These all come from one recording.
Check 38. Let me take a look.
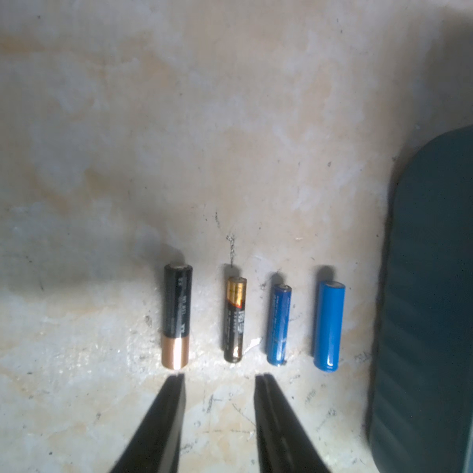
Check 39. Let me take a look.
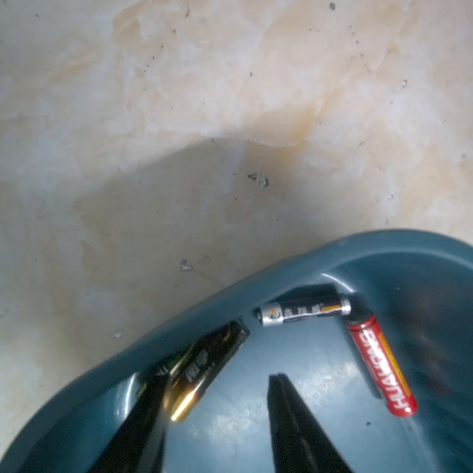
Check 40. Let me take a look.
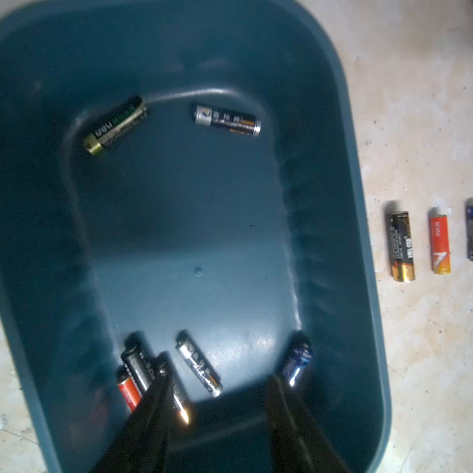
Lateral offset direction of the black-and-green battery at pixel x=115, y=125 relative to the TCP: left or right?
My answer: left.

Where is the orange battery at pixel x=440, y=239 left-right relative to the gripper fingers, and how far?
Roughly 6.4 in to the right for the orange battery at pixel x=440, y=239.

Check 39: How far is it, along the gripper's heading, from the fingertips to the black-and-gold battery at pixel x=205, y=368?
About 0.7 in, forward only.

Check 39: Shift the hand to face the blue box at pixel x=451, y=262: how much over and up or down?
Jog 2.3 in to the right and 2.0 in up.

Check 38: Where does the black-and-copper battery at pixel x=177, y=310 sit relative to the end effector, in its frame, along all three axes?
It's 1.0 in to the left, 0.0 in up and 1.4 in forward.

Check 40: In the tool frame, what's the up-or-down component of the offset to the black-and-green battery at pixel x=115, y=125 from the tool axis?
2.9 in up relative to the gripper axis.

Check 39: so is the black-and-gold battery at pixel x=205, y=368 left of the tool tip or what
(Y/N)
Y.

